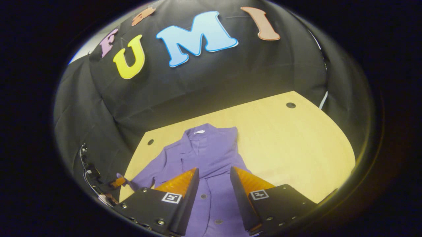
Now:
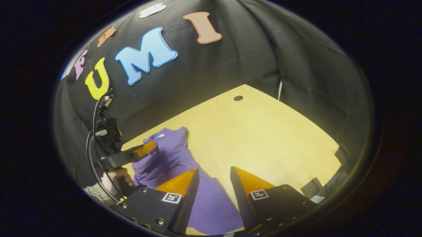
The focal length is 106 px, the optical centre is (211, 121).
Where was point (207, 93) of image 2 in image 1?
[258, 93]
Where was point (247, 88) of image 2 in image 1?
[298, 96]
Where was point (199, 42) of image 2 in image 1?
[259, 37]
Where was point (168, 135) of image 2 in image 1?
[213, 133]
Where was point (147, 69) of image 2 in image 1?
[197, 53]
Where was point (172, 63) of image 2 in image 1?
[228, 51]
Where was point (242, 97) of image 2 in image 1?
[294, 105]
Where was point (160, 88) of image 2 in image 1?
[209, 76]
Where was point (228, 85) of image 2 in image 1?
[279, 88]
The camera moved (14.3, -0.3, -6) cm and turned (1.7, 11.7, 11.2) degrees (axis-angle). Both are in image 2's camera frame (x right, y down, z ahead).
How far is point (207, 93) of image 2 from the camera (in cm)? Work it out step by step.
Same point in image 1: (258, 93)
Lens distortion: too large to triangulate
Estimated depth ~ 66.6 cm
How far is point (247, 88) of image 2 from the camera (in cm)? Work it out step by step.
Same point in image 1: (298, 96)
Lens distortion: too large to triangulate
Estimated depth ~ 64.4 cm
